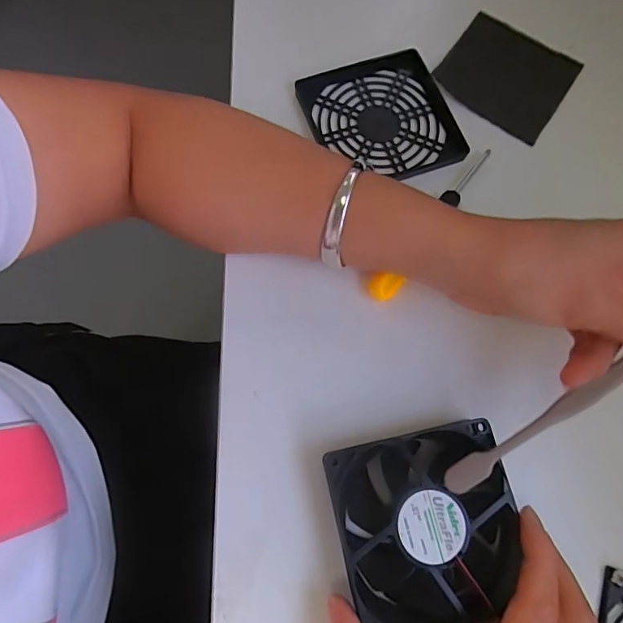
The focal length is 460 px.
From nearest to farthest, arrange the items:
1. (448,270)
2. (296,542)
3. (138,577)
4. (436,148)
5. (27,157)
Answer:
(27,157) < (448,270) < (296,542) < (436,148) < (138,577)

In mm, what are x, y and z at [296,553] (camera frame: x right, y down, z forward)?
(-8, 133, 257)

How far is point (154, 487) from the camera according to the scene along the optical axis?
47.9cm

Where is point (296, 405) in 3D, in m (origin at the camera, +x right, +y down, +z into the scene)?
(-0.009, 0.056, 0.279)

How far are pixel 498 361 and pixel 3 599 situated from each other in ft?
0.923

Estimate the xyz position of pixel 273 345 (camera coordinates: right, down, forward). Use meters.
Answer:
(-0.024, 0.021, 0.288)

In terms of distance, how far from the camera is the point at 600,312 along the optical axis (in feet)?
0.690

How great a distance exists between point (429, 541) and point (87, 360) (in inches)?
15.30

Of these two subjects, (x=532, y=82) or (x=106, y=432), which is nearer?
(x=532, y=82)

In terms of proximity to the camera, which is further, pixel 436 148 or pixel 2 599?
pixel 436 148

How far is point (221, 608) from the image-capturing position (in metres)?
0.248

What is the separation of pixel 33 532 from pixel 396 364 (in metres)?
0.213

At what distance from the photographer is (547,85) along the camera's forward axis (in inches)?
13.66

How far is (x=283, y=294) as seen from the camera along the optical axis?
29.5cm

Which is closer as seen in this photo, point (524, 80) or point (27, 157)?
point (27, 157)

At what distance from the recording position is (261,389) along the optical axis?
0.920ft

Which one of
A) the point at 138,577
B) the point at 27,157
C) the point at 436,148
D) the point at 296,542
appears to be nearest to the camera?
the point at 27,157

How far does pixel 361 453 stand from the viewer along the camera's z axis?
0.250m

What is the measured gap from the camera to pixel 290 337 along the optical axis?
0.289m

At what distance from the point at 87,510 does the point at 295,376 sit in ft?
0.722

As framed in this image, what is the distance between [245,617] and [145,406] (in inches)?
11.42

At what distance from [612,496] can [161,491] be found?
0.399m

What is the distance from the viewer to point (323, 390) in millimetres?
281
